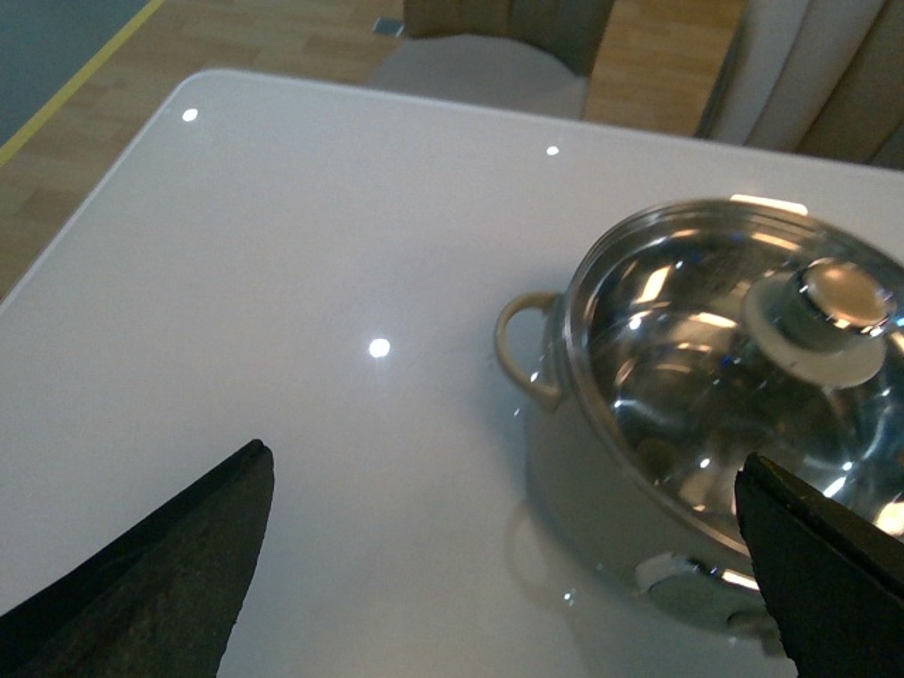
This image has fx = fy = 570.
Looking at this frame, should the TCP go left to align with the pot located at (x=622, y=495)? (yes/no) no
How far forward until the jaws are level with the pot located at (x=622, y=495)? The pot located at (x=622, y=495): 127 mm.
